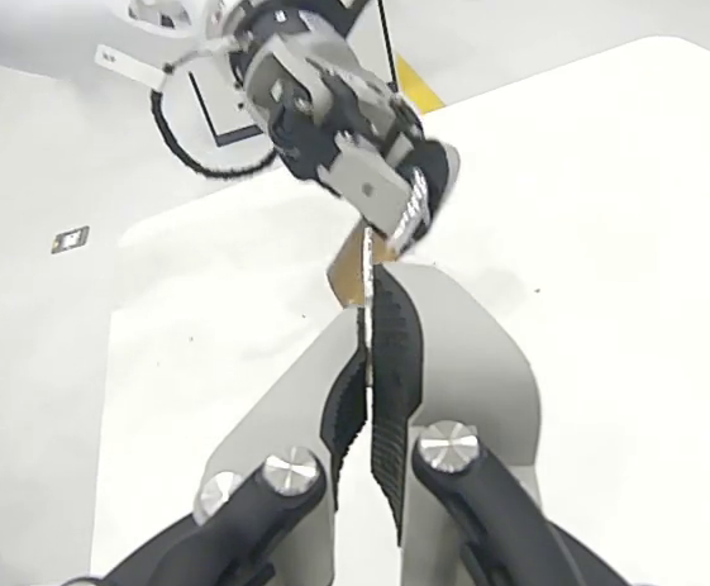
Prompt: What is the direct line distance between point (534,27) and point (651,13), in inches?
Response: about 19.0 inches

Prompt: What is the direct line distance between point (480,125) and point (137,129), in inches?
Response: about 115.3 inches

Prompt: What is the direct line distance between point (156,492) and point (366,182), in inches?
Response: about 9.0 inches

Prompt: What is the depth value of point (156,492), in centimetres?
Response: about 35.5 centimetres

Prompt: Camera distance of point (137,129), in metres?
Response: about 3.135 metres

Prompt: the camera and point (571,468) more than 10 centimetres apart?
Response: yes

